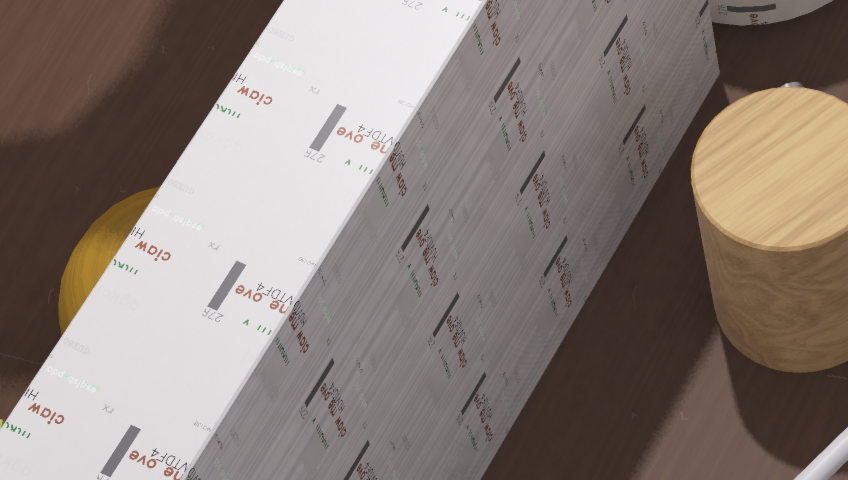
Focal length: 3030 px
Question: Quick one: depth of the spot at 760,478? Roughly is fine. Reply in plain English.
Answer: Looks like 915 millimeters.

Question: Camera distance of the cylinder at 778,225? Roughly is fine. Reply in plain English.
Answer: I'd estimate 864 millimeters.

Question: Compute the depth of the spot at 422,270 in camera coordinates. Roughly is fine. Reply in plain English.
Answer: 824 millimeters from the camera.

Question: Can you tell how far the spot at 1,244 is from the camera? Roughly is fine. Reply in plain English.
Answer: About 1001 millimeters from the camera.

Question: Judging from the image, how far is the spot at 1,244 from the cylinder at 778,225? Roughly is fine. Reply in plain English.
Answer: Roughly 277 millimeters in a straight line.

